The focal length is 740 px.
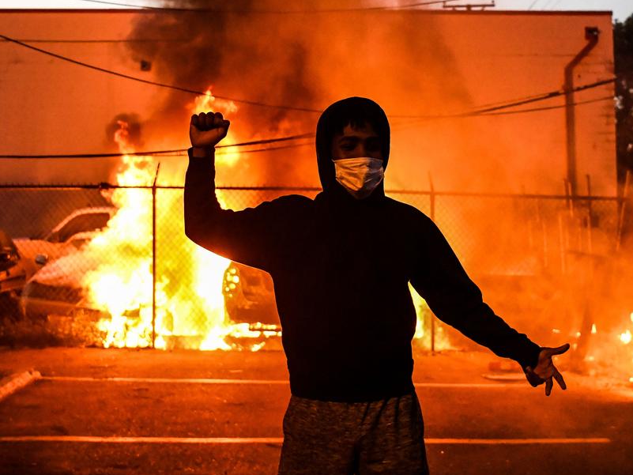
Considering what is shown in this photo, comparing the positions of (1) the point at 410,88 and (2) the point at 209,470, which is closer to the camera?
(2) the point at 209,470

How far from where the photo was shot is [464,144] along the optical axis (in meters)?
19.3

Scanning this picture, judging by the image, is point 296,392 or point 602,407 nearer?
point 296,392

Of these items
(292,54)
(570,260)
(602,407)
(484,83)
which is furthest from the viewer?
(484,83)

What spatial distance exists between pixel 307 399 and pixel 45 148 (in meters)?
19.4

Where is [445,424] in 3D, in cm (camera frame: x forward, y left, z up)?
(637, -110, -160)

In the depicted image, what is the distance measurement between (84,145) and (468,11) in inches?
424

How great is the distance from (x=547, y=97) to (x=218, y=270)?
10.0 meters

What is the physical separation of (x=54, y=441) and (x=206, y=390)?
2.10 m

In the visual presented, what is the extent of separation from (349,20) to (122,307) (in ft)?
30.1

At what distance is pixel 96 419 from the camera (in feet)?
20.8

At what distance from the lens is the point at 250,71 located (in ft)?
53.4

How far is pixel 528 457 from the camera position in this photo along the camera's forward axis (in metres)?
5.43

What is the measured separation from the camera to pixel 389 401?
2315 millimetres

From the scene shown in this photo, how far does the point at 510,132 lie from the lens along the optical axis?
1964 cm

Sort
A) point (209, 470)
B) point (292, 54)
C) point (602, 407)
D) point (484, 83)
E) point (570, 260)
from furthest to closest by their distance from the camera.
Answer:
point (484, 83) > point (292, 54) > point (570, 260) > point (602, 407) > point (209, 470)

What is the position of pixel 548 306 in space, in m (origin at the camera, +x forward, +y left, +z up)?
(10.46, -3.28, -0.97)

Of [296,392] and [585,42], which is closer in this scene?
[296,392]

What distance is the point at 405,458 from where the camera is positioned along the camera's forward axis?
2288 mm

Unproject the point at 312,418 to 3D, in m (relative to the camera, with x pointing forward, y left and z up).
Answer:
(2.29, 0.01, -0.55)

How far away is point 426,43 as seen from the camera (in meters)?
18.9

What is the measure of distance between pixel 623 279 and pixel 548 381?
8.18 meters

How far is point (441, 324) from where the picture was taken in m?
11.2
